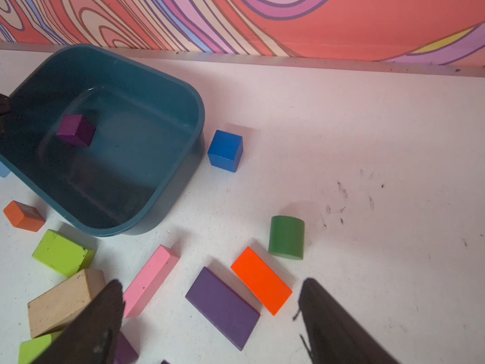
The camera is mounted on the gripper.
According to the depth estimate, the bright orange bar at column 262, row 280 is 20.7 cm from the camera.
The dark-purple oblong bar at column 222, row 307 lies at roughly 20.5 cm from the camera.
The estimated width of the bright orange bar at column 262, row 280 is 2.5 cm.
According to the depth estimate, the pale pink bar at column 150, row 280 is 21.0 cm from the camera.
